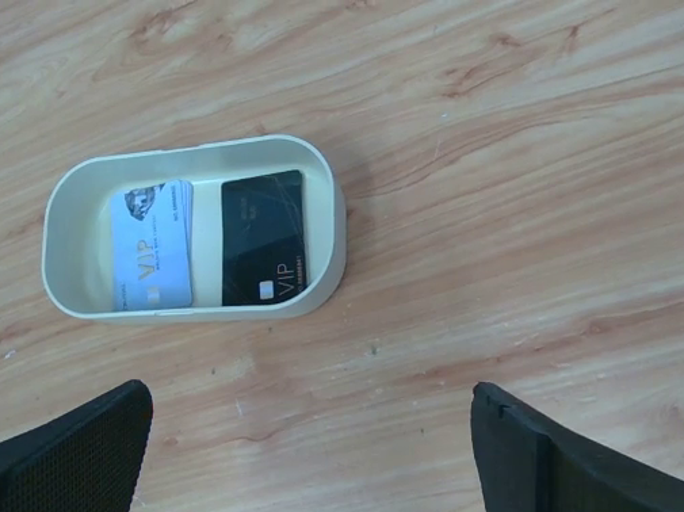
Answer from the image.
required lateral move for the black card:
Left.
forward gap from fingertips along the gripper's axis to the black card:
188 mm.
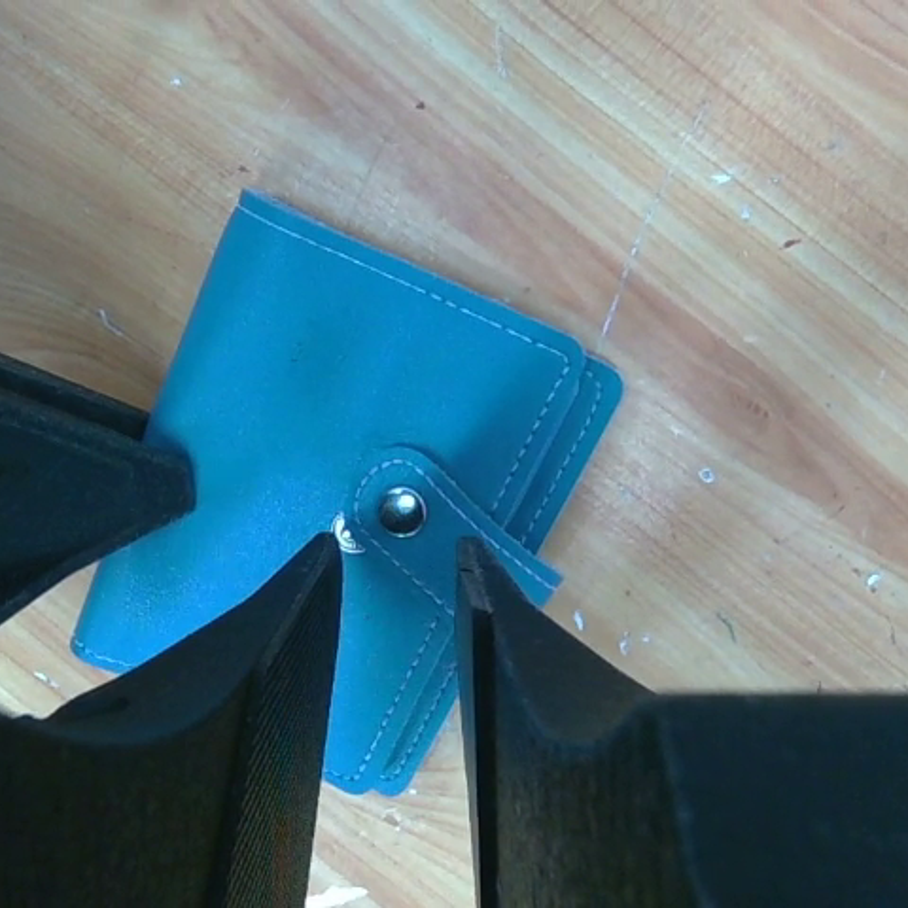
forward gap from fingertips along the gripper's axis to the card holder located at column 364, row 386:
28 mm.
